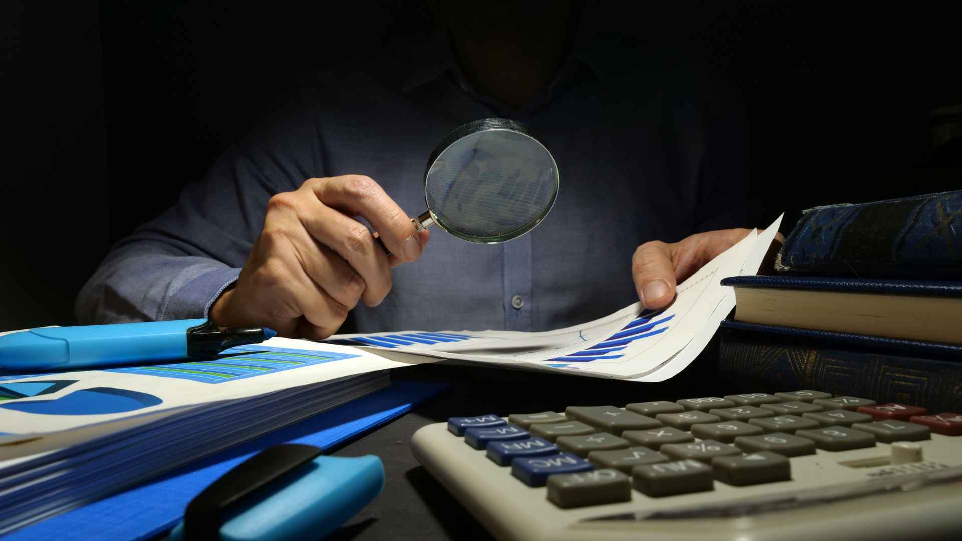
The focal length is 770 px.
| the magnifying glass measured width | 3 inches |
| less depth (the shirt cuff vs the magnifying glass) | the magnifying glass |
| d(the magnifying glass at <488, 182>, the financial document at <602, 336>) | 5 inches |
